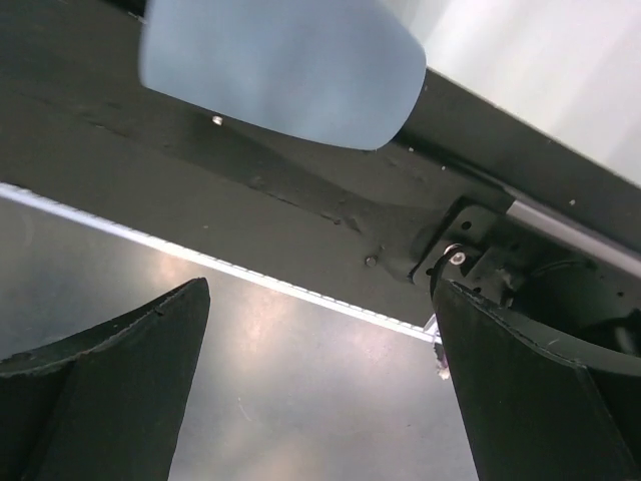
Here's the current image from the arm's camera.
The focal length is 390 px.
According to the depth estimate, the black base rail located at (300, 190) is 24 cm from the camera.
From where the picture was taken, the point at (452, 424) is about 38 cm away.
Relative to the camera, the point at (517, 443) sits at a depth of 9 cm.
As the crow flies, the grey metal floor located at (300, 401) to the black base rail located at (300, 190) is 20 cm.
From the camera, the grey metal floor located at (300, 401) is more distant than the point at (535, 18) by 15 cm.
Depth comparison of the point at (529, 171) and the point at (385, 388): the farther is the point at (385, 388).
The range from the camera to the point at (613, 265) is 28 cm.
